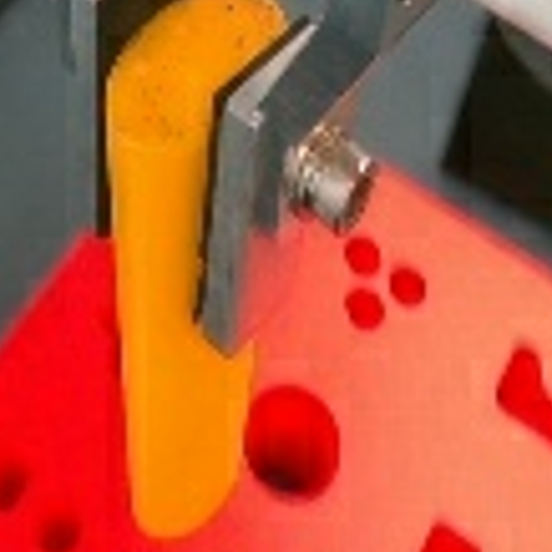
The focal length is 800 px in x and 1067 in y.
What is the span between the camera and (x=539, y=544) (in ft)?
0.94

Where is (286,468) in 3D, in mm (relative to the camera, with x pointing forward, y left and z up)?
(325, -4, -59)

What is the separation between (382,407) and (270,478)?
2.13 inches

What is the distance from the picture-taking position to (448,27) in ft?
1.62

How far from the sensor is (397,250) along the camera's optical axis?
0.34 m

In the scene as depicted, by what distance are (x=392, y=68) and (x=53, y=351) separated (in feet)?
0.83

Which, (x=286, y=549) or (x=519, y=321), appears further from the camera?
(x=519, y=321)

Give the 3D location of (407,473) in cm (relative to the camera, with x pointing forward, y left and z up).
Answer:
(29.2, -4.6, -5.4)

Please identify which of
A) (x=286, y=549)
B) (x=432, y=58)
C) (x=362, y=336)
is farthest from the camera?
(x=432, y=58)

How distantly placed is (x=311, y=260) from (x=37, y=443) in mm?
124

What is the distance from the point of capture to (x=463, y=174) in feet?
1.42

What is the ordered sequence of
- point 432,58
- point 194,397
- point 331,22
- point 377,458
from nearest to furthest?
point 331,22 → point 194,397 → point 377,458 → point 432,58

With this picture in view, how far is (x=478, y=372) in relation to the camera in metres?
0.32

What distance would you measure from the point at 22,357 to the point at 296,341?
0.346 ft

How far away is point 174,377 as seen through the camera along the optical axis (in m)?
0.15

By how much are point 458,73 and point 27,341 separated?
0.28 m

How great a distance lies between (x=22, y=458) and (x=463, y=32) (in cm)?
33.1

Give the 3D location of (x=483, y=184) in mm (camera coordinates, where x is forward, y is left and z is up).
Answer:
(430, -102, 33)

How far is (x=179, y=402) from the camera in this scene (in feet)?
0.51

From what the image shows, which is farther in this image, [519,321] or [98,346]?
[519,321]

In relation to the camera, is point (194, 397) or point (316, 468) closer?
point (194, 397)

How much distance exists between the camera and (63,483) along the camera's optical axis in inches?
10.67

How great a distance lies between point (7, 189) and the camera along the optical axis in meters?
0.40
